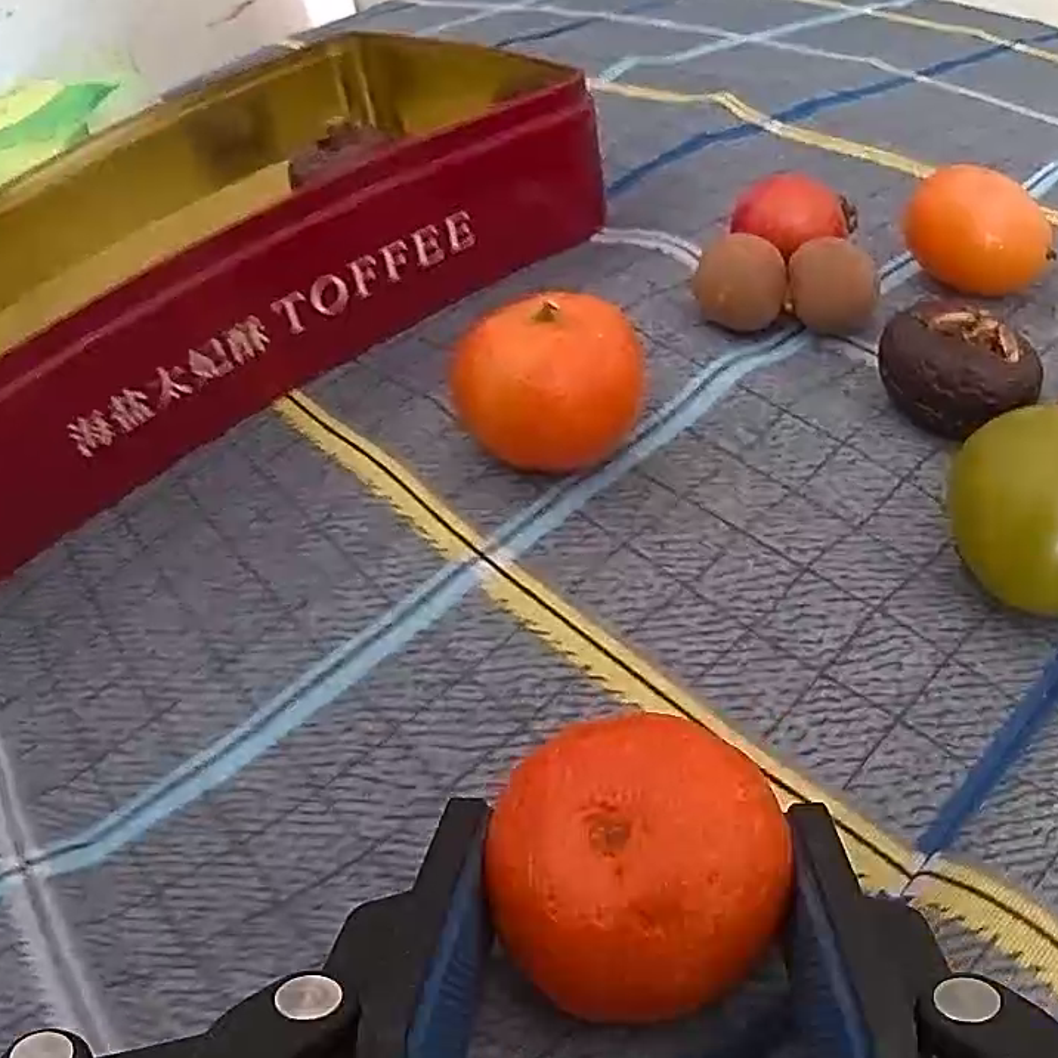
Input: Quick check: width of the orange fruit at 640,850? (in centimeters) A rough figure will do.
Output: My estimate is 4 cm.
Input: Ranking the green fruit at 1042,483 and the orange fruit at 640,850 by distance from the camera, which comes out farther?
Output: That would be the green fruit.
